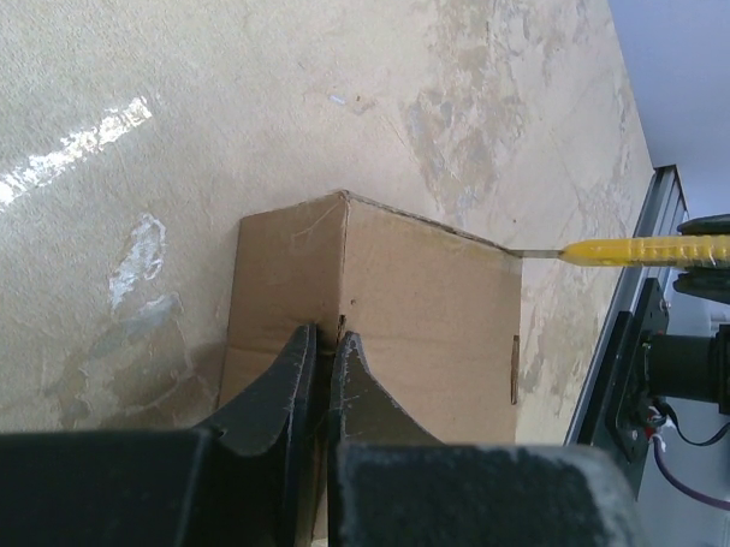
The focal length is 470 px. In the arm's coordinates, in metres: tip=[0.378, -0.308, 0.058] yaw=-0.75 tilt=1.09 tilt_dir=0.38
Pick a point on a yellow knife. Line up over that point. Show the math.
Yellow knife: at (707, 251)
Spot straight below the gripper: (250, 332)
Gap right in the picture ≈ 0.105 m
Gap up in the picture ≈ 0.030 m
Picture right, in the arm's axes = (cos(yaw), sin(yaw)) = (cos(-0.75), sin(-0.75)) = (0.732, -0.682)
Picture up, in the arm's axes = (-sin(yaw), cos(yaw)) = (0.682, 0.732)
Move = gap right × picture right + gap up × picture up = 0.105 × (0.732, -0.682) + 0.030 × (0.682, 0.732) = (0.097, -0.050) m
Target = tip + move = (0.378, -0.308) + (0.097, -0.050) = (0.475, -0.358) m
Distance to move = √(0.097² + (-0.050)²) = 0.109 m
Lined up already (within 0.02 m)? 0.109 ≥ 0.02, so no
